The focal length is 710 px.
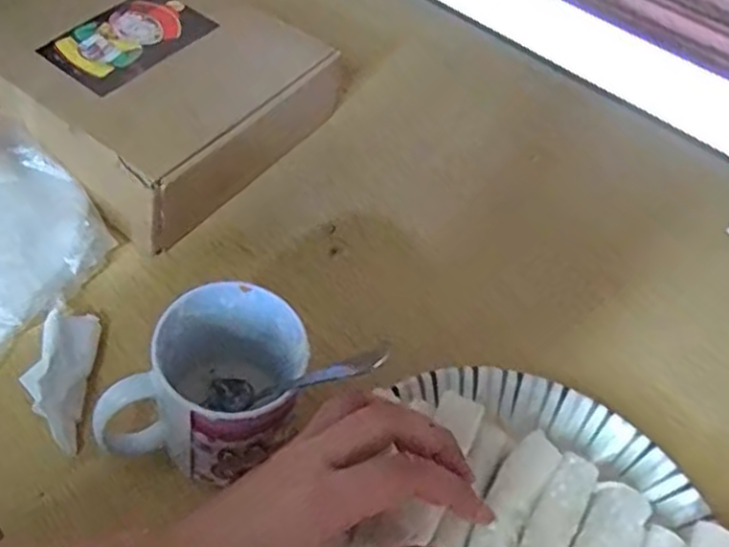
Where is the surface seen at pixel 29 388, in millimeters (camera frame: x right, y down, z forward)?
(-210, 73, 418)

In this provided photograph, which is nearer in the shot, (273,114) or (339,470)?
(339,470)

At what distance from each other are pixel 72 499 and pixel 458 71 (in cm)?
50.8

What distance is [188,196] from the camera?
18.98 inches

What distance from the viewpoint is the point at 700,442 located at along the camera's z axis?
499mm

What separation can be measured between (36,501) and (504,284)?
13.81 inches

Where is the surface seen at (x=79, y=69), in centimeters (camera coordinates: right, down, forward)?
(-21.1, -15.1, 48.9)

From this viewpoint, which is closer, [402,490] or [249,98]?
[402,490]

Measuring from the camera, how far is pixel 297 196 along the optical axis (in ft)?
1.795

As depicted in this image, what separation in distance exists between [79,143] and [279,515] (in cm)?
31.3

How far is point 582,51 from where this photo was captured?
1541 mm

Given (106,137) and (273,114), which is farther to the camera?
(273,114)

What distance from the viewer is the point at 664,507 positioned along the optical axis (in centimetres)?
43.2

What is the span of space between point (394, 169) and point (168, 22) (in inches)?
8.61

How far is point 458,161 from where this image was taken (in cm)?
61.8

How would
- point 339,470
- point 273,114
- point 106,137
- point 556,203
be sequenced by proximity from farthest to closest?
point 556,203, point 273,114, point 106,137, point 339,470

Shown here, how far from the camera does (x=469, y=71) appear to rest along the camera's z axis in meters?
0.696

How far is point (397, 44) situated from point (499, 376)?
14.60 inches

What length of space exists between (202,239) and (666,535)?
1.062 feet

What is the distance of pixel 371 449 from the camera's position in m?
0.320

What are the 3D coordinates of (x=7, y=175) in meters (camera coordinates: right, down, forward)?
(-0.258, -0.071, 0.473)

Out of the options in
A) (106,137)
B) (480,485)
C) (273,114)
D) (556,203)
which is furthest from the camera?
(556,203)

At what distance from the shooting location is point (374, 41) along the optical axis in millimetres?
677
